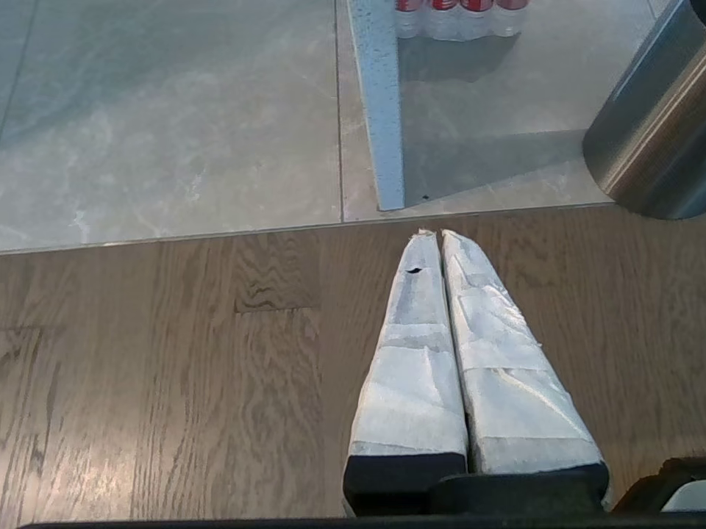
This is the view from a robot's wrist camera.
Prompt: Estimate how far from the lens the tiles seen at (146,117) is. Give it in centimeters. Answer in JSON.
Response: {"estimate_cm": 91.9}

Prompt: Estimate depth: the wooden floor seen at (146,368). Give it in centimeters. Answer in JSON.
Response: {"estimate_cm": 73.7}

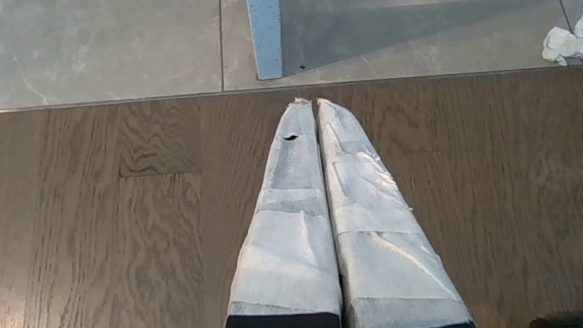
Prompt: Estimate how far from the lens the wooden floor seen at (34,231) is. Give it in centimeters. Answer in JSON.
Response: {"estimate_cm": 70.0}

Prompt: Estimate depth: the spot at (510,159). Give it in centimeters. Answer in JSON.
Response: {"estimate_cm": 74.8}

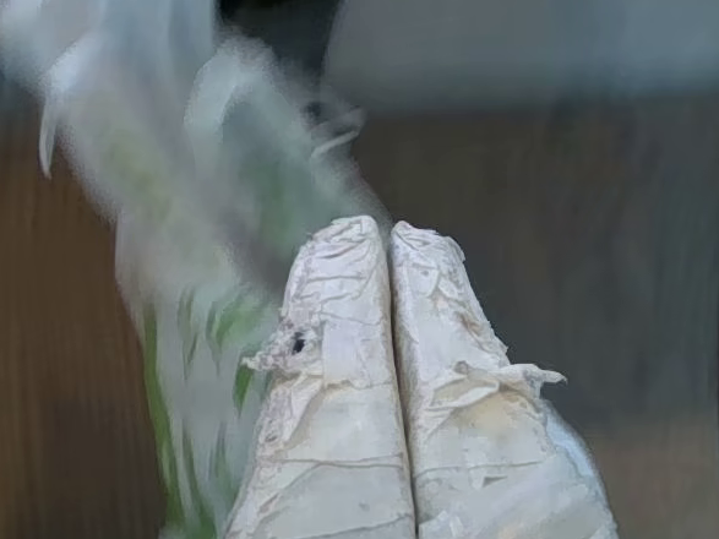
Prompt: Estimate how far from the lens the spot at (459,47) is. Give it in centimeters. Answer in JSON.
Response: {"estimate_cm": 85.9}

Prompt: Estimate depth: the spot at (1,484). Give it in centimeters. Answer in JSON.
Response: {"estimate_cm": 66.0}

